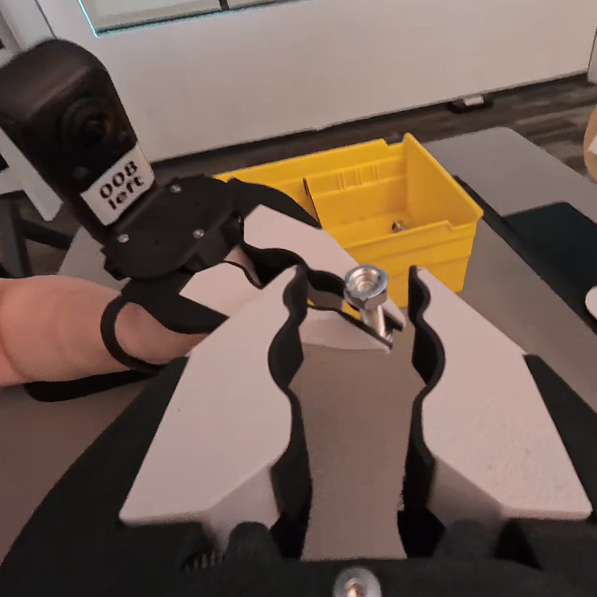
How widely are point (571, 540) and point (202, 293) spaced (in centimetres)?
17.8

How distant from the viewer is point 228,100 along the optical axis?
2696 mm

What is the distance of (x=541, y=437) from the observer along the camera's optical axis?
0.222ft

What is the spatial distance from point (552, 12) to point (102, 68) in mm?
3499

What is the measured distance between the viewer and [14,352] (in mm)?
404

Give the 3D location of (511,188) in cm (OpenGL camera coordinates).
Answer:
(31.3, 16.0, -56.8)

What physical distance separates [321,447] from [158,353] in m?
0.145

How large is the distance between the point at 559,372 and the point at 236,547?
365 millimetres

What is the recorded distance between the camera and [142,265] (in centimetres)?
22.2

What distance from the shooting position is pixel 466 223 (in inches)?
15.36

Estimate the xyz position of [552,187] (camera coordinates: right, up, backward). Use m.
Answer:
(0.364, 0.158, -0.546)

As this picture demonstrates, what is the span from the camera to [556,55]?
2.745 meters

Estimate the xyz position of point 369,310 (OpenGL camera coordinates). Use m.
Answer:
(0.030, -0.005, -0.166)

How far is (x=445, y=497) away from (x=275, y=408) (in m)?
0.035

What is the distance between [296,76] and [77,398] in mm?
2675

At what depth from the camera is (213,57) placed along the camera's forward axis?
2552mm

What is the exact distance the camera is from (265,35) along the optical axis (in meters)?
2.511

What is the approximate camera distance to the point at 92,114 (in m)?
0.191
